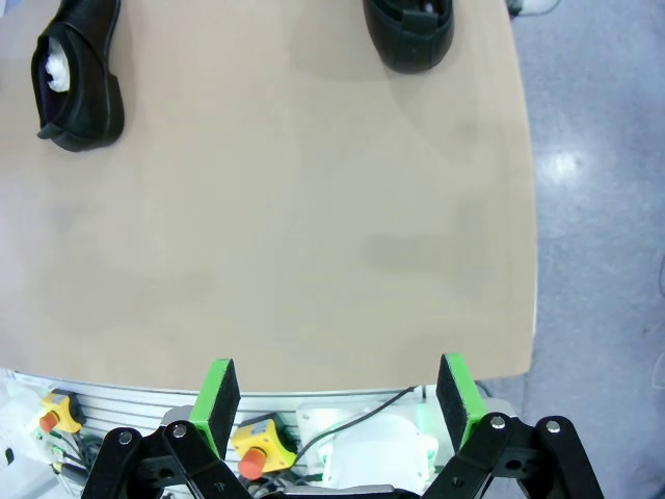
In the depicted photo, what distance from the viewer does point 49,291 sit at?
421 mm

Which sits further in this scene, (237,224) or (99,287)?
(99,287)

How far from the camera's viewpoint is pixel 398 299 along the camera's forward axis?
1.171ft

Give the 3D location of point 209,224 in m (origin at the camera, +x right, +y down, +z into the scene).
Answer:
(-0.122, -0.033, 0.365)

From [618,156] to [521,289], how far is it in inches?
46.42

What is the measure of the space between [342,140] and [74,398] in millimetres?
758

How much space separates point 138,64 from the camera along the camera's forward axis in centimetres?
33.4

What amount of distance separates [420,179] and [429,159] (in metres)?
0.020

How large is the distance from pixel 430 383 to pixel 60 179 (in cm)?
49.6

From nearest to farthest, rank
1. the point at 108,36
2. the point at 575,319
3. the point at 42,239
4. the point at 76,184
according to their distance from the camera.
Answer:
the point at 108,36, the point at 76,184, the point at 42,239, the point at 575,319

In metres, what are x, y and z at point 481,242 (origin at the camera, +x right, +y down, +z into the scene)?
(0.140, -0.014, 0.333)

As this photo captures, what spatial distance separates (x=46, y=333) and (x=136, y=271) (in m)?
0.231

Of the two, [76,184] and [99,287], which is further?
[99,287]

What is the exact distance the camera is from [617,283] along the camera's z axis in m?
1.149

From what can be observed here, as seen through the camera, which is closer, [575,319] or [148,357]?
[148,357]

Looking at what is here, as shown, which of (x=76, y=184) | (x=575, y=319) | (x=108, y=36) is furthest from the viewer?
(x=575, y=319)

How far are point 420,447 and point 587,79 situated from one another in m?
1.299

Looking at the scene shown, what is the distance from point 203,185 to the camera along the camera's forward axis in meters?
0.356

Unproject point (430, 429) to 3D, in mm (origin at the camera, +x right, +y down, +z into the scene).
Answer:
(150, 260, 518)

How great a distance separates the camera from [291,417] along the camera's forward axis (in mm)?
562

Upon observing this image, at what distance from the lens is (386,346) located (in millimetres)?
370

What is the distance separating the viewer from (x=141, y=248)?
383 mm

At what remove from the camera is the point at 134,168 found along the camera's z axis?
0.362m
